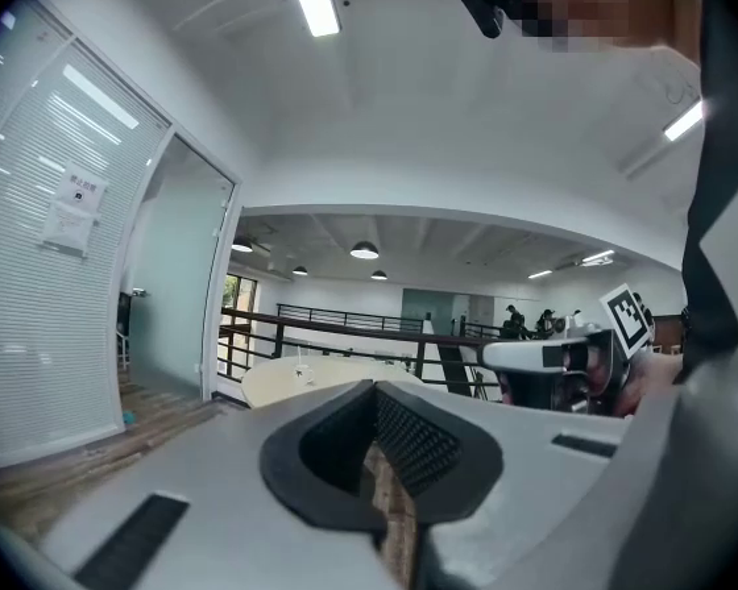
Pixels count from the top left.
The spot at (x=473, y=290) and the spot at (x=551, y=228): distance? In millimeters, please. About 5969 millimeters apart.
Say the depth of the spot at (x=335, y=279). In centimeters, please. Around 797.3 centimeters.
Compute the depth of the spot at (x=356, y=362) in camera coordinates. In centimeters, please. Maybe 147.1 centimeters.
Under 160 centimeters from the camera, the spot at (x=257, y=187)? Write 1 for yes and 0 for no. 0
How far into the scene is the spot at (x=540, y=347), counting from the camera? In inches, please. Roughly 5.3 inches from the viewpoint.
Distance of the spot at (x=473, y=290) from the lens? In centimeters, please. The depth is 714.0 centimeters.
